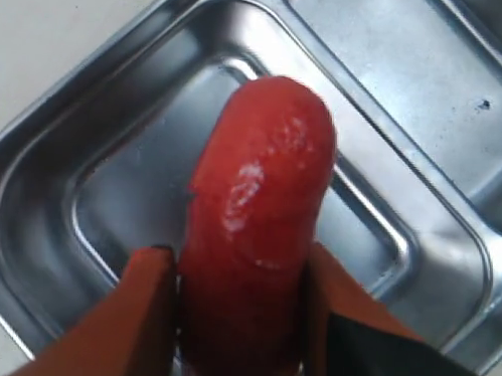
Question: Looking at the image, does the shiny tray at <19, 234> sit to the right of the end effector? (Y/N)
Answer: N

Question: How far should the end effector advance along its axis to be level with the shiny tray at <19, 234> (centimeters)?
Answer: 4

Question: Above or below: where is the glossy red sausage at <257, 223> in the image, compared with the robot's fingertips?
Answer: above

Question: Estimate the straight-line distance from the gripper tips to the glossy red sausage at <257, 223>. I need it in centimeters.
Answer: 3

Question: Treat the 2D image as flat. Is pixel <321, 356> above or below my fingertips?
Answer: below

